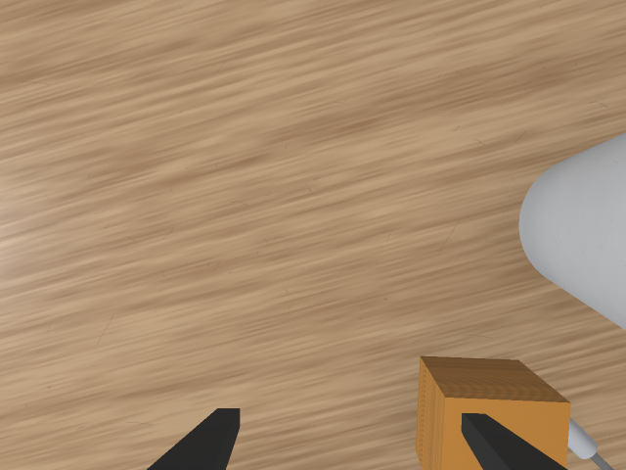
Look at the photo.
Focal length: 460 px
Where does the cube near (492,397) sit laterally compared with the fingertips?
[a] 2.2in to the left
[b] 2.2in to the right
b
In a straight line, how far is the spot at (306,385) from the fingertips?
[a] 0.8in
[b] 3.4in
[c] 2.1in
[d] 1.3in
b
Would a move to the left bring the gripper in line with the spot at (574,361)?
[a] Yes
[b] No
b
What horizontal-and-vertical displacement aligns the gripper with the spot at (402,240)?
[a] 1.2in to the right, then 1.9in up
[b] 1.2in to the left, then 1.9in up
[c] 1.2in to the left, then 1.9in down
[d] 1.2in to the right, then 1.9in down
a
